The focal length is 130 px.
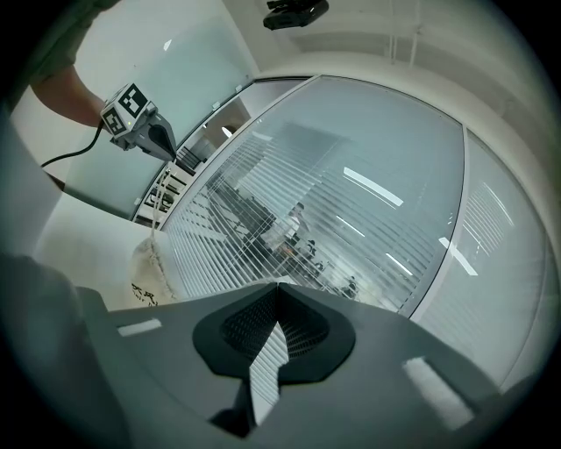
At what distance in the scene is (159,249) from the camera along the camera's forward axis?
0.505m

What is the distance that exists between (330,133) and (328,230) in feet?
1.504

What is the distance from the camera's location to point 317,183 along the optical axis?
1.533 feet

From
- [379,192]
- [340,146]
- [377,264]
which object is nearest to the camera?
[377,264]

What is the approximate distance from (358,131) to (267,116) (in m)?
0.581

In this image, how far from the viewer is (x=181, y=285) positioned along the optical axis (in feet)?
1.510

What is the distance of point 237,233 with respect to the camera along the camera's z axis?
503 millimetres

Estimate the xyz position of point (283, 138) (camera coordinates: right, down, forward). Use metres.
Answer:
(0.009, -0.414, 0.606)

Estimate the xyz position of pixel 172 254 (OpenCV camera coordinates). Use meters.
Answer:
(-0.557, 0.171, 0.552)

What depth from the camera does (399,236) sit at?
12.33 inches

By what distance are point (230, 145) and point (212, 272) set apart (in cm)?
69.9

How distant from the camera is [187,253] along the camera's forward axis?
545 mm

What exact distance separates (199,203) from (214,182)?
139mm

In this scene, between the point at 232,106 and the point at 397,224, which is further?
the point at 232,106

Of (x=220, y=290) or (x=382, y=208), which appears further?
(x=220, y=290)

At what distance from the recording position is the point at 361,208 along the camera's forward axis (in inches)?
15.12

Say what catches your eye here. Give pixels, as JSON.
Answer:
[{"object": "bag", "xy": [149, 267]}]

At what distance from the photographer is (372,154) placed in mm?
428
